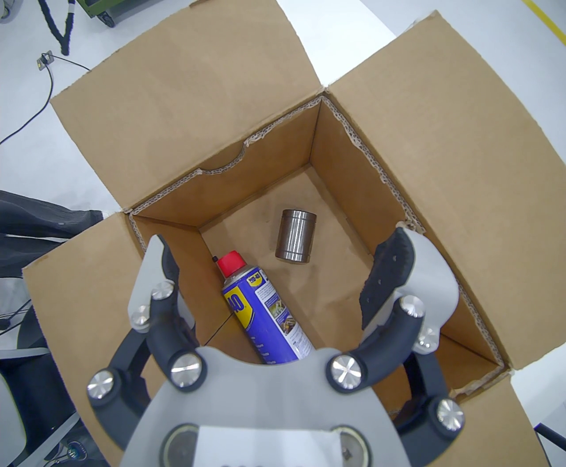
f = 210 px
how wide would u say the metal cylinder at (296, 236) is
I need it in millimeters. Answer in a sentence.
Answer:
Side to side, the width of the metal cylinder at (296, 236) is about 48 mm.
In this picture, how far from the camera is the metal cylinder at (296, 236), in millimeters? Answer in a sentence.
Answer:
The range from the camera to the metal cylinder at (296, 236) is 289 mm.
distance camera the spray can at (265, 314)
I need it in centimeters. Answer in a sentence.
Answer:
Seen from the camera, the spray can at (265, 314) lies at a depth of 26.9 cm.
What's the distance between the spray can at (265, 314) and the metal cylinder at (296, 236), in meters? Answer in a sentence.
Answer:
The actual distance between the spray can at (265, 314) and the metal cylinder at (296, 236) is close to 0.108 m.
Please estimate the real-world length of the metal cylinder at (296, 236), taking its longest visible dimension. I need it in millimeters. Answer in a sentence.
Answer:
Tip to tip, the metal cylinder at (296, 236) measures about 74 mm.
